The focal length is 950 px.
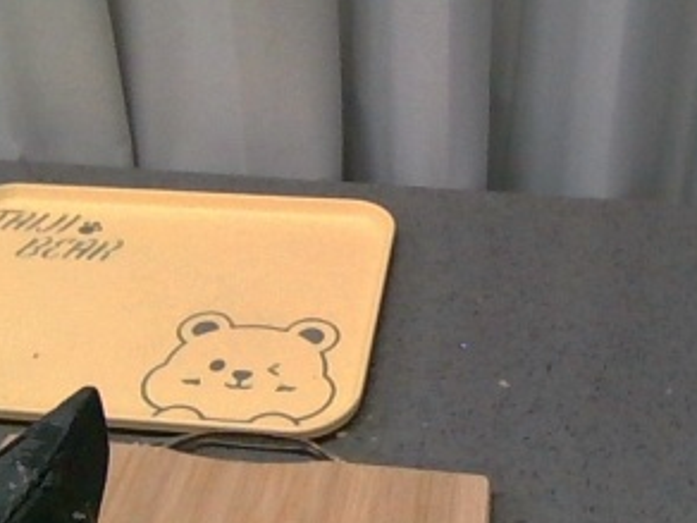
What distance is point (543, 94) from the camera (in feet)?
2.281

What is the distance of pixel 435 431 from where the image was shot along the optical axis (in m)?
0.501

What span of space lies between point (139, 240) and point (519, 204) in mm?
273

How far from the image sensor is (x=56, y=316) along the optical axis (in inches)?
23.46

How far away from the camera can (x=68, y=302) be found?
24.01 inches

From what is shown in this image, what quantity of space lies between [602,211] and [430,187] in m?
0.129

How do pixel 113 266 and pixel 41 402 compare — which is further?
pixel 113 266

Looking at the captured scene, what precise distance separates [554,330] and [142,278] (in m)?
0.265

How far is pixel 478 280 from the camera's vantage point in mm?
616

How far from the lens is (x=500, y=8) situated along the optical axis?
66.2cm

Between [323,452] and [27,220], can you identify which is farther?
[27,220]

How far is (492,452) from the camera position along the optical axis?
486 millimetres

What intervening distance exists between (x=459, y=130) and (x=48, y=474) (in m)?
0.626

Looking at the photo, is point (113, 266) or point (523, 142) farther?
point (523, 142)

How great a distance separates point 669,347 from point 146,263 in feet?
1.108

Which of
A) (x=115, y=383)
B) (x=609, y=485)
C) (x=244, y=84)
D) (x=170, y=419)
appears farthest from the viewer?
(x=244, y=84)

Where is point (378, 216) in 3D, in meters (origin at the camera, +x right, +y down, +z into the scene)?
(0.021, -0.032, 0.668)

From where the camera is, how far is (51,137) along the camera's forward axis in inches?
29.31

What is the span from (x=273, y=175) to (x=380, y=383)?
254 mm

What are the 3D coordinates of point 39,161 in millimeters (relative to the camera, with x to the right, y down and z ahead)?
(-243, -80, 760)

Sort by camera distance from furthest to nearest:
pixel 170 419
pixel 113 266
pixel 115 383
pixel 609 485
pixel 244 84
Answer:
pixel 244 84, pixel 113 266, pixel 115 383, pixel 170 419, pixel 609 485

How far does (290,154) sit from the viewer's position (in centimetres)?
72.3

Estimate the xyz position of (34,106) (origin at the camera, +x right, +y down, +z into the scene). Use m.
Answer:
(-0.237, -0.118, 0.727)
